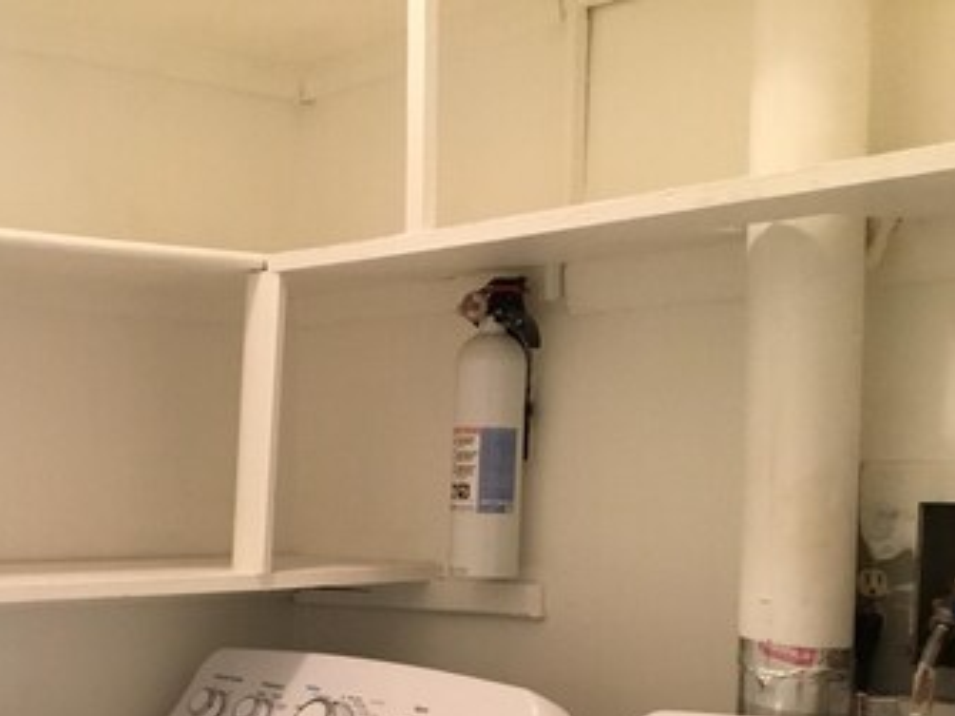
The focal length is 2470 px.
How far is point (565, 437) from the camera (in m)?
2.982
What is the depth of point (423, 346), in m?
3.159
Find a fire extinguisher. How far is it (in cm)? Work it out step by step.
Position in the image: (491, 432)
Endpoints: (480, 577), (503, 278)
Apparent size = √((503 - 480)² + (577 - 278)²) = 300 px
True size ≈ 36.0 cm
Distance from the camera = focal length · true size / apparent size = 2470 · 36.0 / 300 = 296.4 cm
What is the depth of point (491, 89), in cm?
304.9
